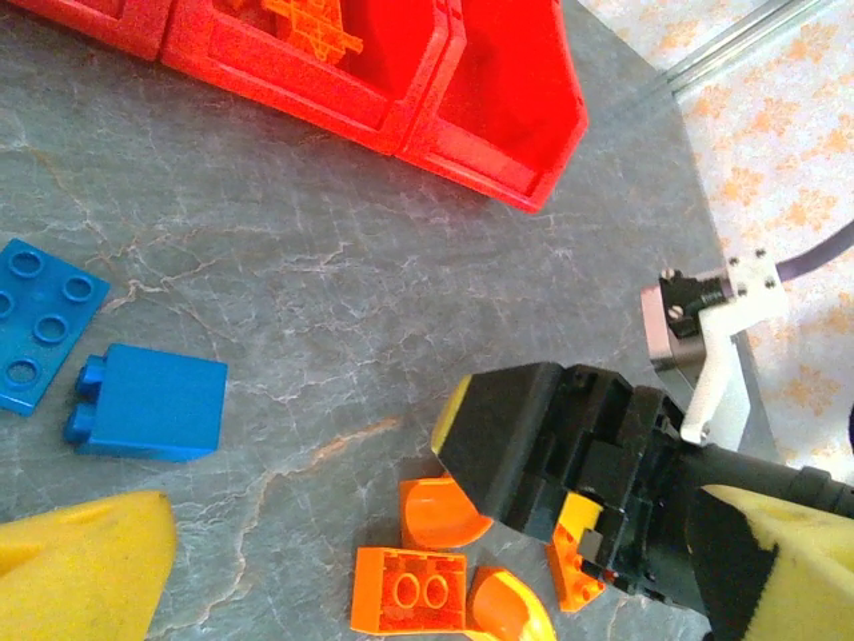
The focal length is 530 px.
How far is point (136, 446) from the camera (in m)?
0.165
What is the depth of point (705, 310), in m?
0.203
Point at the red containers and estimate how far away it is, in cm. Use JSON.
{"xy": [507, 120], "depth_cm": 38.2}
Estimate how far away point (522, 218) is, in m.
0.400
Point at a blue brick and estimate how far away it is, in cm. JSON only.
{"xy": [148, 401], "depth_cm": 16.9}
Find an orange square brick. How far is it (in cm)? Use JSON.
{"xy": [406, 589], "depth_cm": 22.1}
